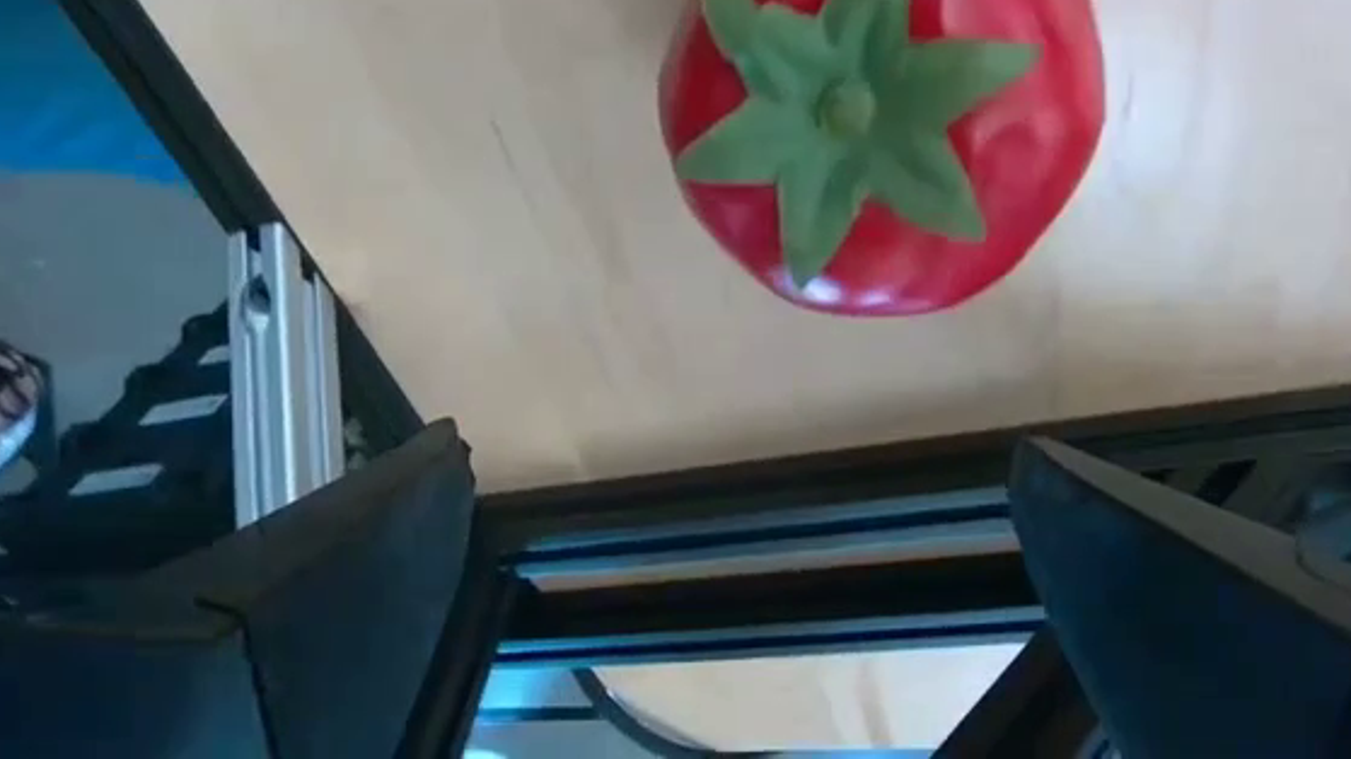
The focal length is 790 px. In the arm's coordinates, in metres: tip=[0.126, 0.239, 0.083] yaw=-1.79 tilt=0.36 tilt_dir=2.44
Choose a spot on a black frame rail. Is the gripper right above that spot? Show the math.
Black frame rail: at (873, 491)
Going straight down, the gripper lands at: (794, 173)
Error right in the picture ≈ 0.029 m
Error up in the picture ≈ -0.085 m
Picture right, in the arm's axes = (cos(yaw), sin(yaw)) = (cos(-1.79), sin(-1.79)) = (-0.217, -0.976)
Picture up, in the arm's axes = (-sin(yaw), cos(yaw)) = (0.976, -0.217)
Move = error right × picture right + error up × picture up = 0.029 × (-0.217, -0.976) + (-0.085) × (0.976, -0.217) = (-0.089, -0.010) m
New position = tip + move = (0.126, 0.239) + (-0.089, -0.010) = (0.037, 0.229) m
Distance to move = √((-0.089)² + (-0.010)²) = 0.090 m
Lined up (within 0.02 m)? 0.090 ≥ 0.02, so no
